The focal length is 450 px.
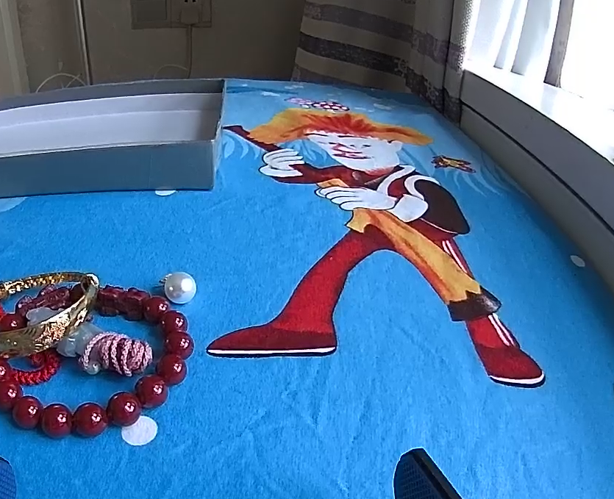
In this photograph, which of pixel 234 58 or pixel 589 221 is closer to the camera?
pixel 589 221

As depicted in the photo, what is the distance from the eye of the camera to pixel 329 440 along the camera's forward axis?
147 millimetres

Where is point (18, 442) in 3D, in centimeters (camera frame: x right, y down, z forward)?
(-9.9, 6.5, 12.3)

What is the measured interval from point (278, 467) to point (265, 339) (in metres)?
0.06

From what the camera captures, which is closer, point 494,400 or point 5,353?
point 5,353

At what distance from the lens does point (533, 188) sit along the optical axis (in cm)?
35.7

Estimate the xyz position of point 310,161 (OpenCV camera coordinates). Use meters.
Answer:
(0.004, -0.065, 0.331)

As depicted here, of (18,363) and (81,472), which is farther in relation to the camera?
(18,363)

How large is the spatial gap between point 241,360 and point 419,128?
353 millimetres

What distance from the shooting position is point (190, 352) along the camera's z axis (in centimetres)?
16.3

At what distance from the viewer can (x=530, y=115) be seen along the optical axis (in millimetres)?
355

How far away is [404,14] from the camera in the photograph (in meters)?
0.65

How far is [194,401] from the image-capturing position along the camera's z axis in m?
0.15

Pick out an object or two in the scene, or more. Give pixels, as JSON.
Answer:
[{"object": "red bead bracelet", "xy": [92, 412]}]

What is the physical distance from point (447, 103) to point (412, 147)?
0.512 feet

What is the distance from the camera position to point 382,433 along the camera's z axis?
0.15m

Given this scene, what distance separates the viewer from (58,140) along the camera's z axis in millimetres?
340

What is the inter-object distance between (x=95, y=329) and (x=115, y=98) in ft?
1.01
